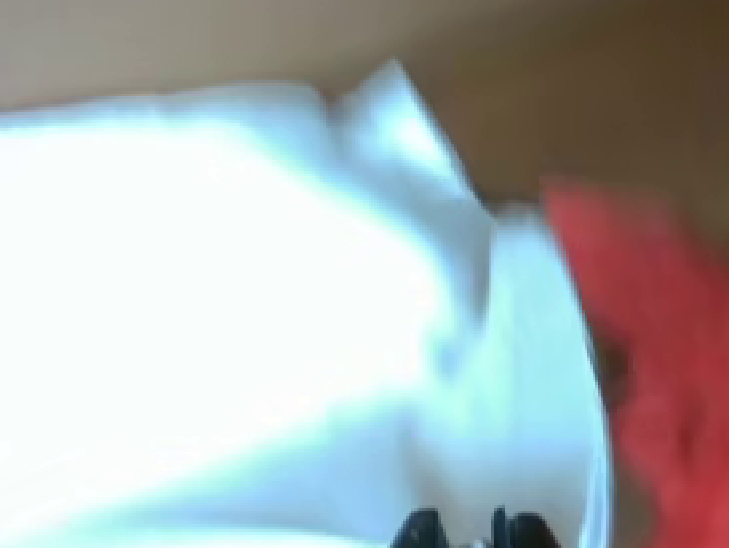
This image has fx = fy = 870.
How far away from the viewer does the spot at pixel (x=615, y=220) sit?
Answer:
Roughly 47.0cm.
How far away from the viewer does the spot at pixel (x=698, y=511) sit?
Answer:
Roughly 41.3cm.
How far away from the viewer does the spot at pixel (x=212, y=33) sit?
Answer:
Roughly 45.9cm.
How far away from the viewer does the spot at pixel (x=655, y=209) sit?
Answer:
Roughly 46.5cm.
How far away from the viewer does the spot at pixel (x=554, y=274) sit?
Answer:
Roughly 47.0cm.
